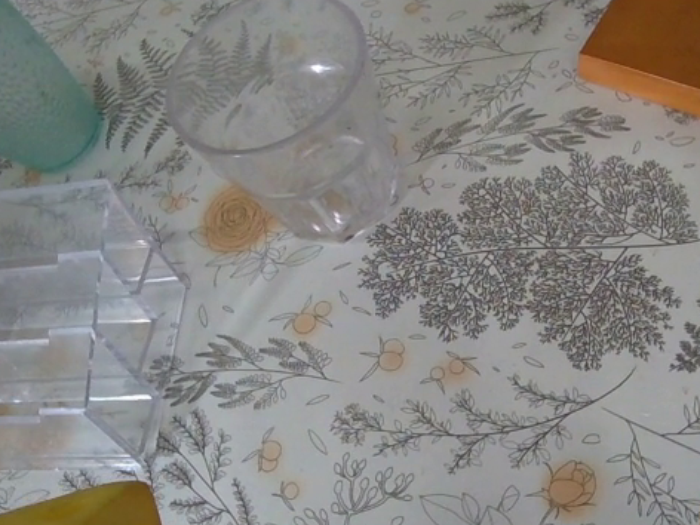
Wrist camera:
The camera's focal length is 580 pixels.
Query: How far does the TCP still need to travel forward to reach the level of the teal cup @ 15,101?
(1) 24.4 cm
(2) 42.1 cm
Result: (1) 24.4 cm
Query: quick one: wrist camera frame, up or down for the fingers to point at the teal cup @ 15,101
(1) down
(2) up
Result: (2) up
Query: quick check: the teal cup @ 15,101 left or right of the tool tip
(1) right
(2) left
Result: (2) left
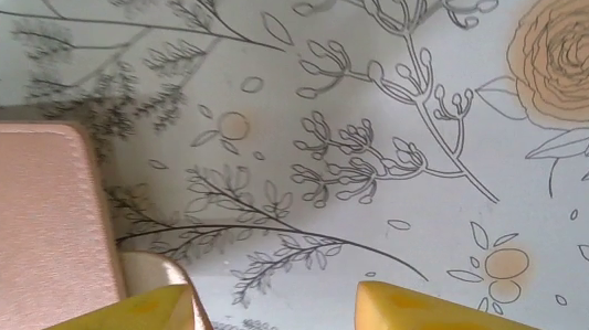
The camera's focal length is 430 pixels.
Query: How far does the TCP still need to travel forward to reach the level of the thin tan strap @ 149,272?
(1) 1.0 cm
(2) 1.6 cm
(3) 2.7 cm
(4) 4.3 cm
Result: (4) 4.3 cm
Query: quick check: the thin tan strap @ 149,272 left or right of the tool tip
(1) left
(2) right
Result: (1) left
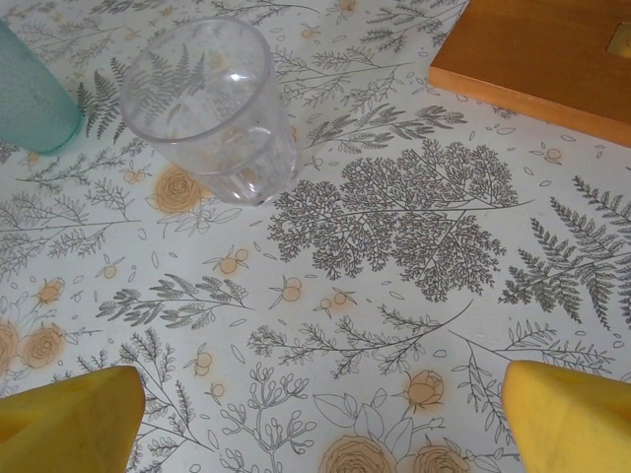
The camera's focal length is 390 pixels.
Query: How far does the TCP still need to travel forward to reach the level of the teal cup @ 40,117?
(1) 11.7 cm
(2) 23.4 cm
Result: (2) 23.4 cm
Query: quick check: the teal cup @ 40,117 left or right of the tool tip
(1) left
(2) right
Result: (1) left
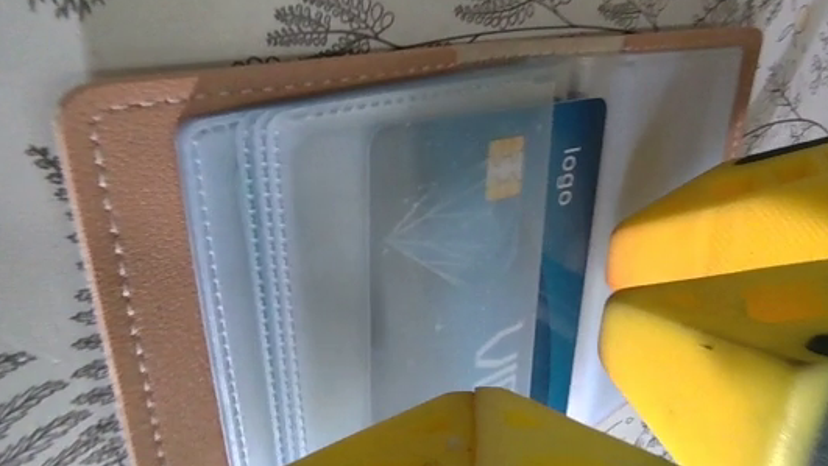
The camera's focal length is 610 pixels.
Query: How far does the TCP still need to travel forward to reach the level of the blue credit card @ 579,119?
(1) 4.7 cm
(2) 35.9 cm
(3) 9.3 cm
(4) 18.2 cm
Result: (1) 4.7 cm
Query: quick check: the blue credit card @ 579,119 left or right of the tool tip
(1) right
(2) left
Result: (1) right
